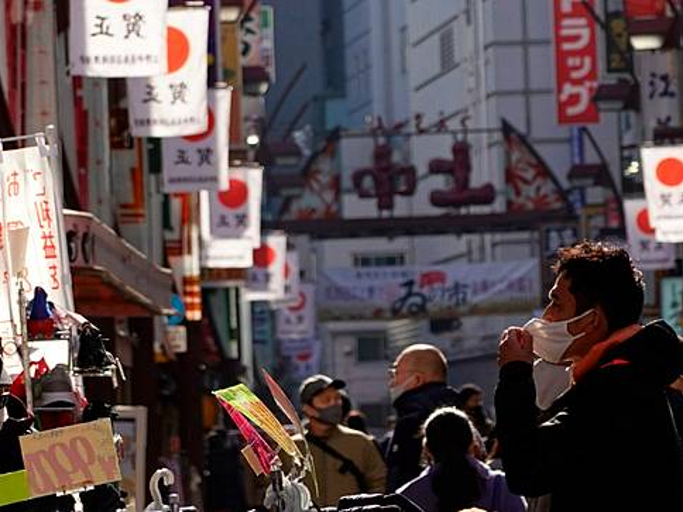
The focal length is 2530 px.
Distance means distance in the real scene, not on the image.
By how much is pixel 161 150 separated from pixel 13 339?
18.2 meters

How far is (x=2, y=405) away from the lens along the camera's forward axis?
633 centimetres

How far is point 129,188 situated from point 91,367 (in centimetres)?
1972

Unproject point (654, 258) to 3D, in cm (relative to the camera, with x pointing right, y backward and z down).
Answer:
(538, -4356, 5)

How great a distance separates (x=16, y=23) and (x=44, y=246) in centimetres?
987

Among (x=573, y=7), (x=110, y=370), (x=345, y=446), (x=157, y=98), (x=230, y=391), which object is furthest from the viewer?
(x=573, y=7)

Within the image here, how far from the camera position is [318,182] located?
77892 millimetres

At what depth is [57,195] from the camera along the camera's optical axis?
1062cm

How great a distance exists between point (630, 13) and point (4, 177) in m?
35.1

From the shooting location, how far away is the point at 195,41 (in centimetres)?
2307

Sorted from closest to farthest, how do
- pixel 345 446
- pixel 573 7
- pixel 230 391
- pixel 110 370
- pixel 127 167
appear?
1. pixel 230 391
2. pixel 110 370
3. pixel 345 446
4. pixel 127 167
5. pixel 573 7

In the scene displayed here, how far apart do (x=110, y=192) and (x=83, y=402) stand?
1873 centimetres

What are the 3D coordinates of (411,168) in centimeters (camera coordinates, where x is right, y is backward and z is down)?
(218, -7917, -273)

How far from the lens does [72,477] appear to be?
657cm

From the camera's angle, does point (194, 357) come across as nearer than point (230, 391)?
No

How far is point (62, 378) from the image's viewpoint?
8513 millimetres

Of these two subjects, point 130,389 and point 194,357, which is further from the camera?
point 194,357

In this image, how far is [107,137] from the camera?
1067 inches

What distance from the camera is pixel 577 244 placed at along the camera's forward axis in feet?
21.0

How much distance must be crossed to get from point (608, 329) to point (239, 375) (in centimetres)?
4243

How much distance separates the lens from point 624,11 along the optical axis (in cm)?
5052

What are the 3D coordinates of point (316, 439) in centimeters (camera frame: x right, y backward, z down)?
(-12, -1220, 88)

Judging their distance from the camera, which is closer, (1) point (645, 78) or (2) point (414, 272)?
(1) point (645, 78)
